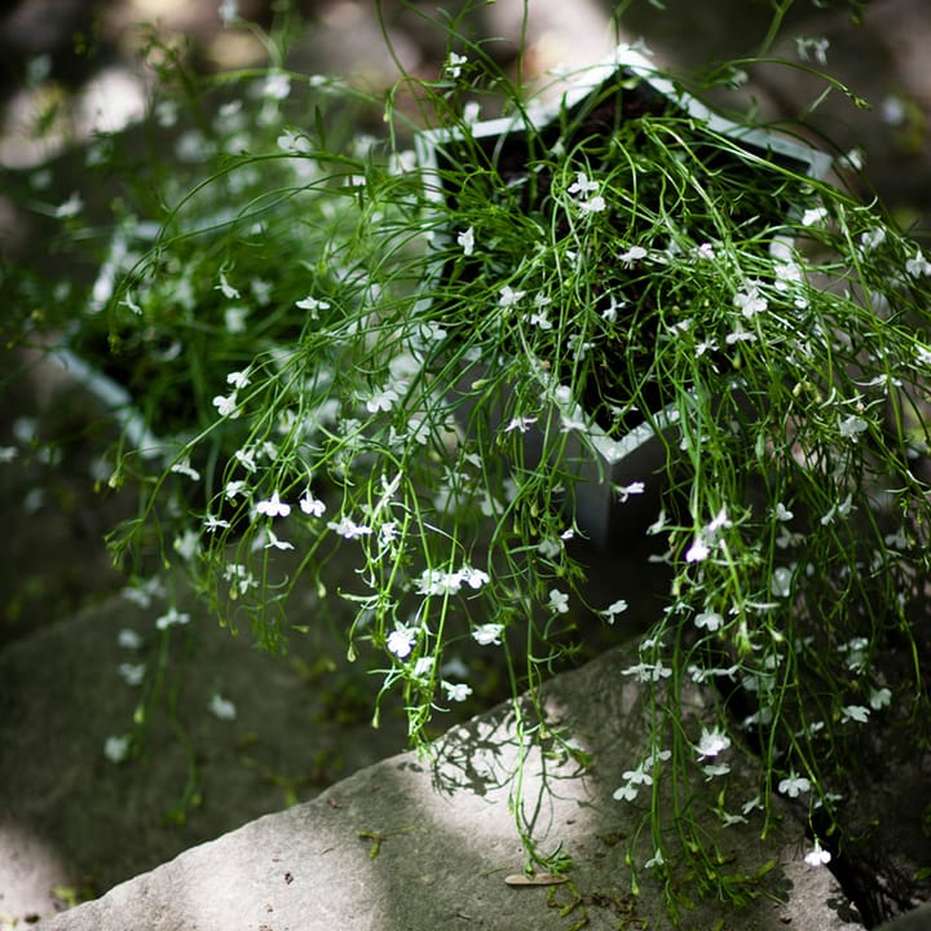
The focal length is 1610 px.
Quick one: is the aluminium planter pot at pixel [513, 167] under 30 cm wide?
A: Yes
B: No

A

